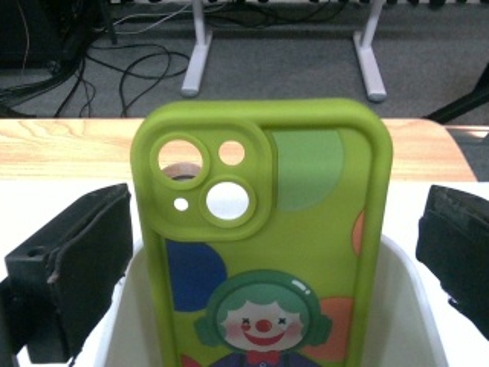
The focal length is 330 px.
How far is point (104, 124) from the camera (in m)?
0.332
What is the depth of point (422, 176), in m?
0.282
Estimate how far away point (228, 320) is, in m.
0.120
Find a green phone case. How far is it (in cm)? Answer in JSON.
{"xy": [265, 230], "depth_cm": 10.7}
